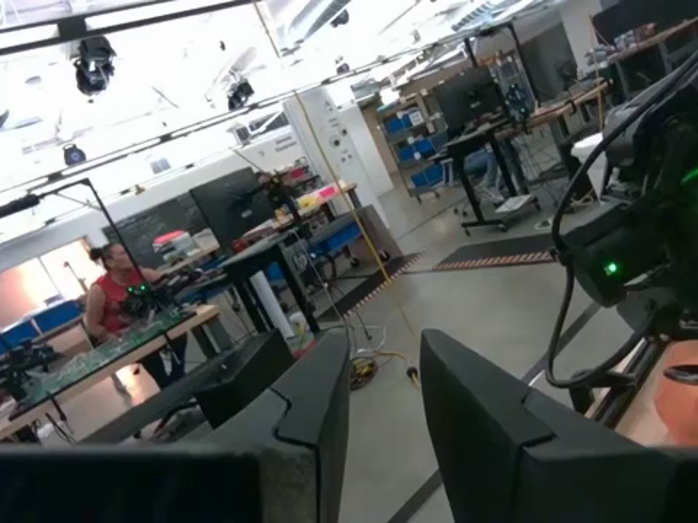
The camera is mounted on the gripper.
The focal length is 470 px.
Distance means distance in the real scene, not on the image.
The segment joining point (256, 270) and point (396, 231) has a length of 8.3 ft.
Comparing point (364, 79) and point (277, 317), the more distant object is point (364, 79).
The image puts point (396, 231) at a depth of 18.5 ft.
Point (256, 270) is at a depth of 11.3 ft.
